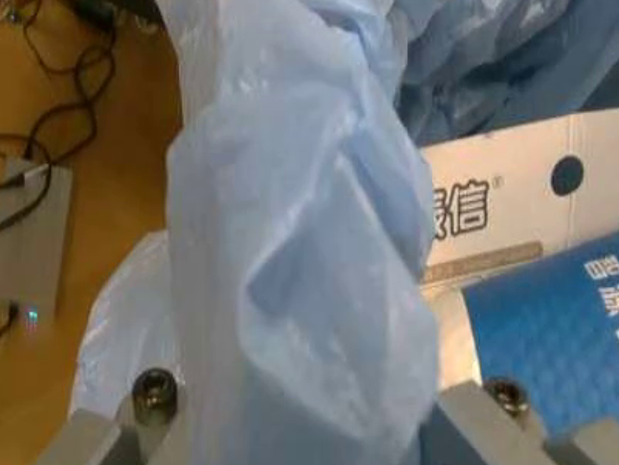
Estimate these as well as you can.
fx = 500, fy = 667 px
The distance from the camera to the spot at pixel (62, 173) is 103.6 cm.
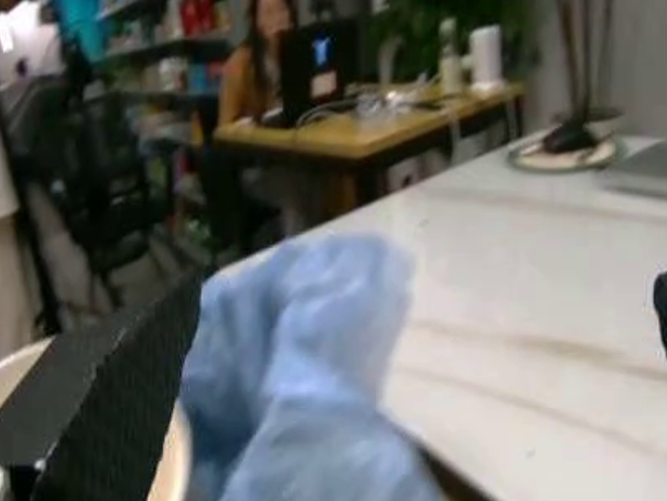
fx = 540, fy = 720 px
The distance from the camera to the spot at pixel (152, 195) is 356.1 cm.
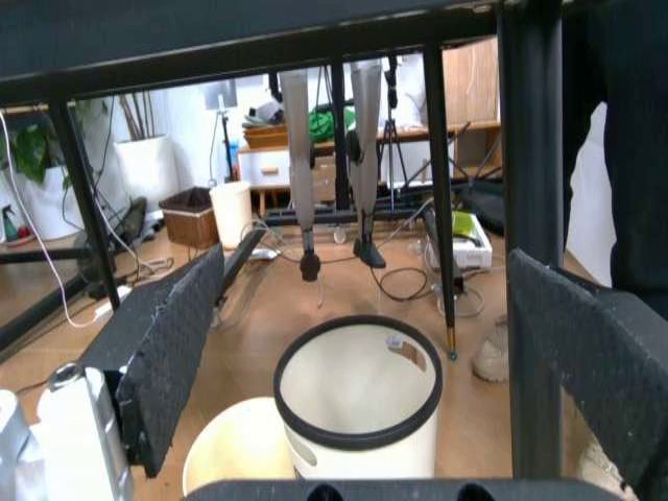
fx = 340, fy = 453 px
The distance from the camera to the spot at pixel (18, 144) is 234.8 cm.
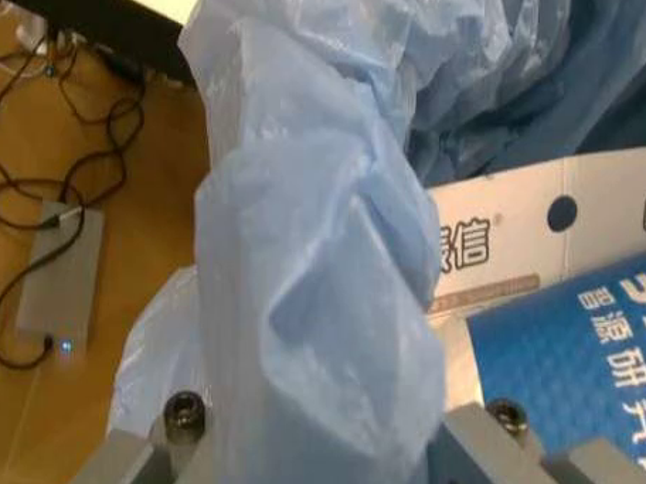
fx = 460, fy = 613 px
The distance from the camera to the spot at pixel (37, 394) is 84.0 cm.
